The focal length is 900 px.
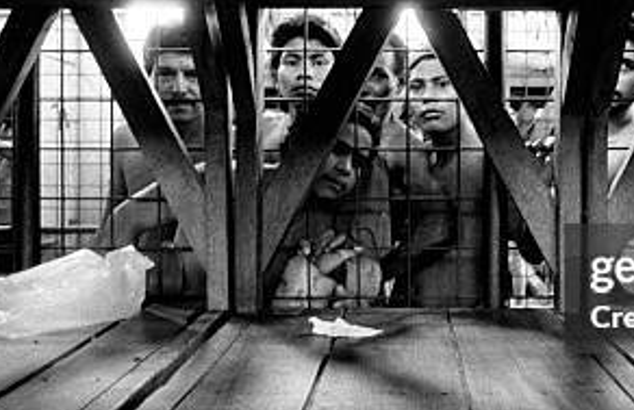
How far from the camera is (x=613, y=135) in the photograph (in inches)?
225

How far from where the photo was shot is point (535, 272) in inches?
269

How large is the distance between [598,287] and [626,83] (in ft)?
6.99

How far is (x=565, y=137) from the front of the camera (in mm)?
4165

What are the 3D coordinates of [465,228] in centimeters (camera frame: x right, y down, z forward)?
(88, 14, 531)

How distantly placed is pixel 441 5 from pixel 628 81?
218 cm

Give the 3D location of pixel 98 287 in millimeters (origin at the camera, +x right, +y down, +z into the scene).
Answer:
(-993, 375, 4406)

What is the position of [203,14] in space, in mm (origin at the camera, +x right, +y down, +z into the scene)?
(-498, -846, 4062)

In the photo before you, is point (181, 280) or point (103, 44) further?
point (181, 280)

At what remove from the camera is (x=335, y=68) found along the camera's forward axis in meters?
4.25

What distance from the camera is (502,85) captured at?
5.17 m

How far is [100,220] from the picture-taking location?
6240 millimetres

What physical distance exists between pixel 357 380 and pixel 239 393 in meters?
0.41

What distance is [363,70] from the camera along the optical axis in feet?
14.0

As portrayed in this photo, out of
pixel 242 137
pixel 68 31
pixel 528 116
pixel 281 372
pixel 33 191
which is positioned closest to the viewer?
pixel 281 372

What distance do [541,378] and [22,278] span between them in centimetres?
246

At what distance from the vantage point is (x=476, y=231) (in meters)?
5.28

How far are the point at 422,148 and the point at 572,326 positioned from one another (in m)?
1.35

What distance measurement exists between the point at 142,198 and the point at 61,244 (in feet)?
3.52

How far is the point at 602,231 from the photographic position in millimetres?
4177

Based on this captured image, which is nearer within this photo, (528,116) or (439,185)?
(439,185)

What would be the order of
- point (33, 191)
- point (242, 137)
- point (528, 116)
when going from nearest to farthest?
point (242, 137), point (33, 191), point (528, 116)
